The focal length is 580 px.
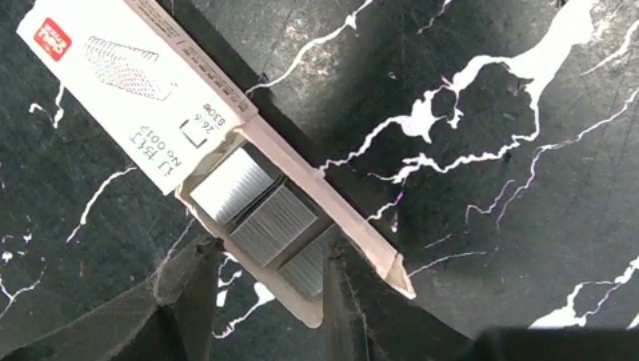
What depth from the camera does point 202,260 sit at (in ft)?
0.423

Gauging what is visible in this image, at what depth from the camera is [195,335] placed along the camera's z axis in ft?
0.402

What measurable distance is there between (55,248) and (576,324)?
6.23 inches

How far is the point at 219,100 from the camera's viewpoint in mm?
134

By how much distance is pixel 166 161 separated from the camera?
141mm

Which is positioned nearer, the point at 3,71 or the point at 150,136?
the point at 150,136

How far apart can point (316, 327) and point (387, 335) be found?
0.083m

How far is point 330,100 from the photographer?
14.6cm

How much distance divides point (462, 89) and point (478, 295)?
5.6 cm

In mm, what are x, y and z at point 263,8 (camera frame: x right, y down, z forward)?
(-14, -42, 142)

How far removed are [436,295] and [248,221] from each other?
0.055 m

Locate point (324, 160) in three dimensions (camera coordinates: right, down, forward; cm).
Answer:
(0.1, -0.5, 15.2)

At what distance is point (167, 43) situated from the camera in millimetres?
133

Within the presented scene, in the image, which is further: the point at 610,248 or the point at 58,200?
the point at 58,200

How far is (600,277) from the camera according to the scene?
14.6cm

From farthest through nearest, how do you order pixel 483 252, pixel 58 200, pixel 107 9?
1. pixel 58 200
2. pixel 483 252
3. pixel 107 9

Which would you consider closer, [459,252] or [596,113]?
[596,113]

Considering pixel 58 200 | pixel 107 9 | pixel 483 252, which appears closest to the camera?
pixel 107 9

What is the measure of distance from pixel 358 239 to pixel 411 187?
1.9 centimetres

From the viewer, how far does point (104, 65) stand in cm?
13.5

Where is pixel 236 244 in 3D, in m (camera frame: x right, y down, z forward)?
(-0.022, 0.017, 0.153)

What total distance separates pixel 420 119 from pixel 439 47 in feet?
0.058

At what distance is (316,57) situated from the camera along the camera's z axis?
143mm
